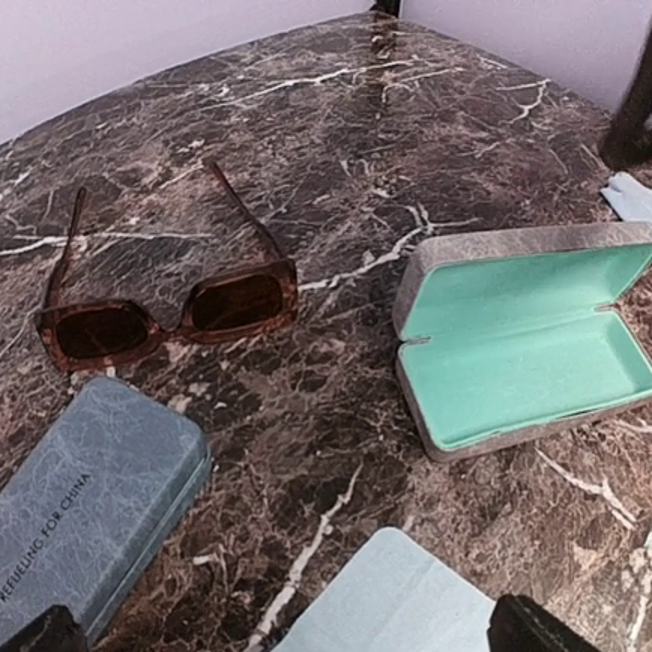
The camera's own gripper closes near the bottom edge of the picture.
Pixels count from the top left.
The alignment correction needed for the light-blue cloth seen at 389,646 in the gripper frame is 1.8 inches to the right and 4.1 inches down.
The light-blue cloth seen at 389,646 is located 5.2 inches from the end effector's fingertips.
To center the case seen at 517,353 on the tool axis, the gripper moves 5.4 inches to the right and 0.9 inches down.
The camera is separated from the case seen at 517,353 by 11.1 inches.
